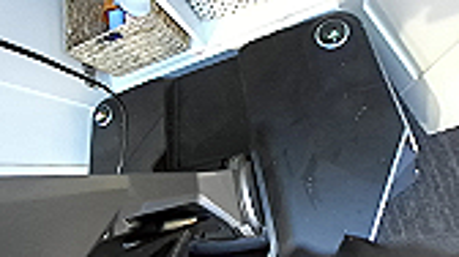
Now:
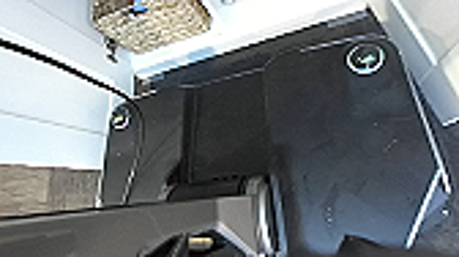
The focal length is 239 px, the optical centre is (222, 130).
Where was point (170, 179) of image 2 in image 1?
[157, 167]
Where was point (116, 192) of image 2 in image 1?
hidden
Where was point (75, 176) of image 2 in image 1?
[64, 182]
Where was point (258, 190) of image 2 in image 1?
[239, 166]
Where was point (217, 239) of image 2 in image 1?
[200, 212]
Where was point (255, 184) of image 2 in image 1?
[236, 160]
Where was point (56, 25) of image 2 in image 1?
[26, 28]
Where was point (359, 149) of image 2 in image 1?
[332, 119]
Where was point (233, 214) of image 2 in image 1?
[214, 186]
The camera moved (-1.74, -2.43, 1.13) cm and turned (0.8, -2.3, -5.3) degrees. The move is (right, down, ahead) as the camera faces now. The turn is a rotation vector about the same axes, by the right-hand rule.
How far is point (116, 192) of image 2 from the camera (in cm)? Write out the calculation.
Same point in image 1: hidden, so can't triangulate
Estimated depth ≈ 54.2 cm
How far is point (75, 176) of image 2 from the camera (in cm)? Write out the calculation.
Same point in image 1: (64, 182)
Lens distortion: small
With the camera's turn undone = (64, 182) rotated by (-0.8, 2.3, 5.3) degrees = (73, 170)
Disparity in y = 170 − 176 = -6 px, too small to triangulate
Estimated depth ≈ 100.9 cm
